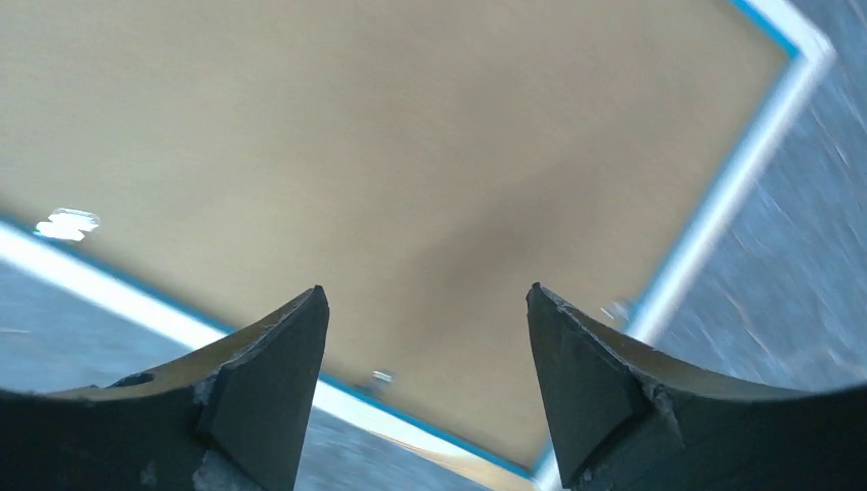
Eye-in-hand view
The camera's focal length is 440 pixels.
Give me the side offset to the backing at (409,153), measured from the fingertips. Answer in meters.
0.010 meters left
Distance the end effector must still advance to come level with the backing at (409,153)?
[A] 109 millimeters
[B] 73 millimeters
A
